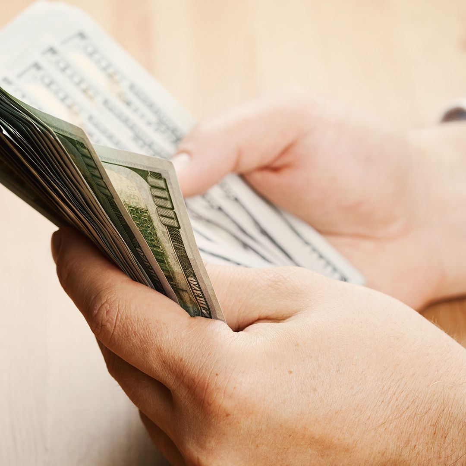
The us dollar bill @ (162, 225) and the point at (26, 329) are 15.7 cm apart.
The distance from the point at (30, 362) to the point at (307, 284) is 15.9 cm.
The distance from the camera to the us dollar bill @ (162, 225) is 27.2 cm.
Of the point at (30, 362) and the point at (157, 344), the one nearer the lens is the point at (157, 344).
